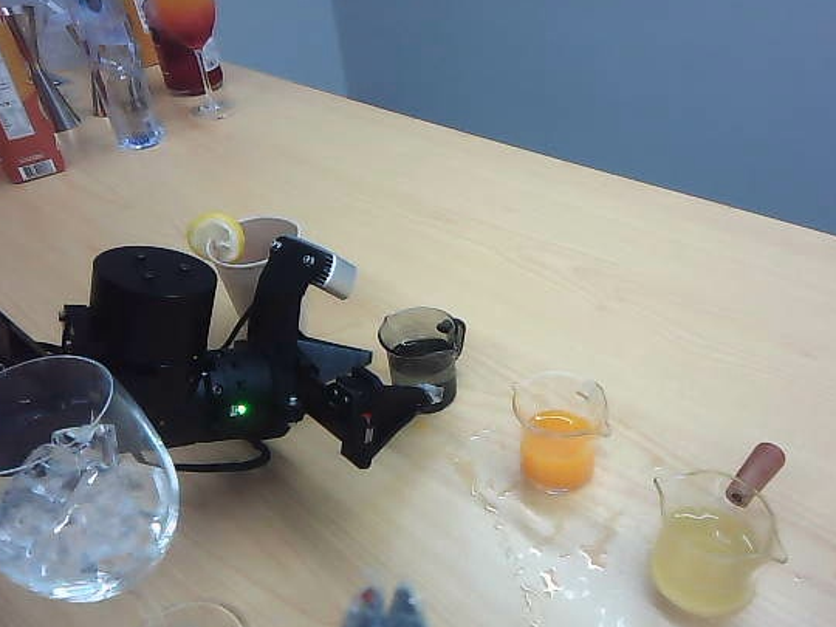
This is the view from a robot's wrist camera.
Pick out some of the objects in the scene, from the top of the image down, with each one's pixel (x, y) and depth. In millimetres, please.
dark red bottle: [178, 64]; 1055 mm
metal jigger: [96, 82]; 926 mm
glass of orange juice: [562, 417]; 475 mm
glass of yellow liquid: [717, 530]; 422 mm

